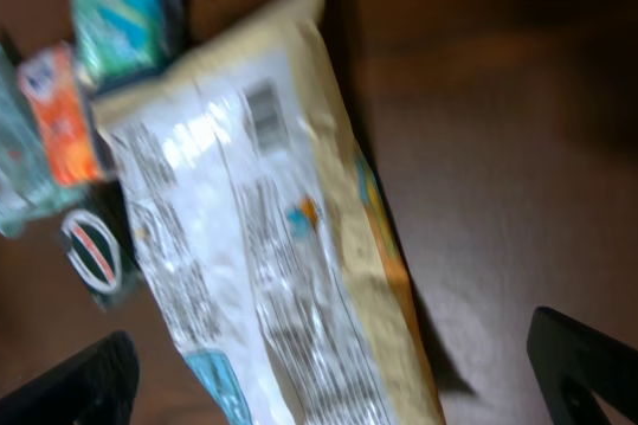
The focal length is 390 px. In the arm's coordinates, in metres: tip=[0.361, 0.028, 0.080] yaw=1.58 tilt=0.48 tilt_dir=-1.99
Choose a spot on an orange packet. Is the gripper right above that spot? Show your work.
Orange packet: at (46, 71)
Where the gripper would land: (404, 251)
Gap right in the image ≈ -0.197 m
Gap up in the image ≈ 0.081 m
Image right, in the arm's axes = (cos(yaw), sin(yaw)) = (cos(1.58), sin(1.58)) = (-0.009, 1.000)
Image up, in the arm's axes = (-sin(yaw), cos(yaw)) = (-1.000, -0.009)
Move = gap right · image right + gap up · image up = -0.197 · (-0.009, 1.000) + 0.081 · (-1.000, -0.009) = (-0.079, -0.198) m
Target = tip + move = (0.361, 0.028) + (-0.079, -0.198) = (0.282, -0.170) m
Distance to move = √((-0.079)² + (-0.198)²) = 0.213 m
Lined up (within 0.02 m)? 0.213 ≥ 0.02, so no
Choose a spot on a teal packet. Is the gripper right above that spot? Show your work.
Teal packet: at (128, 30)
Where the gripper would land: (404, 251)
Gap right in the image ≈ -0.125 m
Gap up in the image ≈ 0.095 m
Image right, in the arm's axes = (cos(yaw), sin(yaw)) = (cos(1.58), sin(1.58)) = (-0.009, 1.000)
Image up, in the arm's axes = (-sin(yaw), cos(yaw)) = (-1.000, -0.009)
Move = gap right · image right + gap up · image up = -0.125 · (-0.009, 1.000) + 0.095 · (-1.000, -0.009) = (-0.094, -0.126) m
Target = tip + move = (0.361, 0.028) + (-0.094, -0.126) = (0.267, -0.098) m
Distance to move = √((-0.094)² + (-0.126)²) = 0.157 m
Lined up (within 0.02 m)? 0.157 ≥ 0.02, so no
